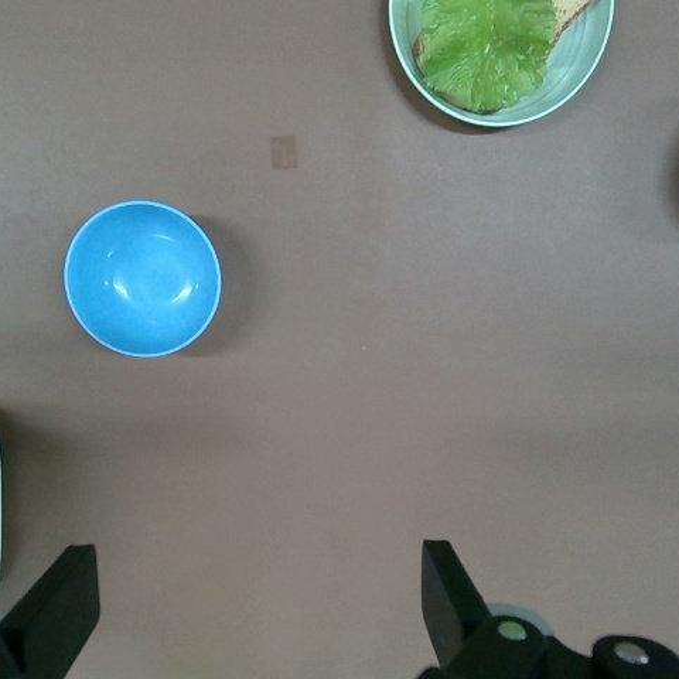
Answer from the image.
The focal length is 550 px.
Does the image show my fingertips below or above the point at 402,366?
In the image, the fingertips are below the point at 402,366.
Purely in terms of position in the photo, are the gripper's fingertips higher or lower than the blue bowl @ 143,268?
The gripper's fingertips are lower in the photo.
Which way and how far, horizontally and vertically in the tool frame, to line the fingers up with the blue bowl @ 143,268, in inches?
Move the gripper 5.4 inches to the left and 4.1 inches up.
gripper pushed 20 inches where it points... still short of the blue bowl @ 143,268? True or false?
false
